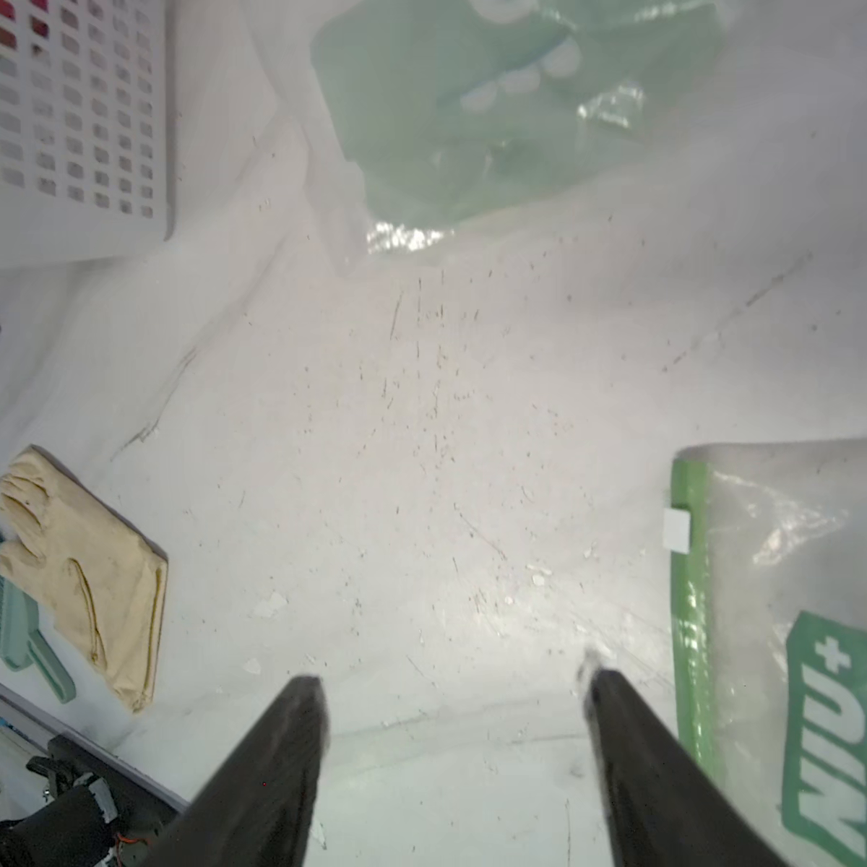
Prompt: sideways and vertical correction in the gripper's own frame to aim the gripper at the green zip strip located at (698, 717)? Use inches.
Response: right 3.5; down 3.2

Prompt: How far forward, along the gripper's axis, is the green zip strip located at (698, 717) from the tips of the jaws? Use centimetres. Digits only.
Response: 5.2

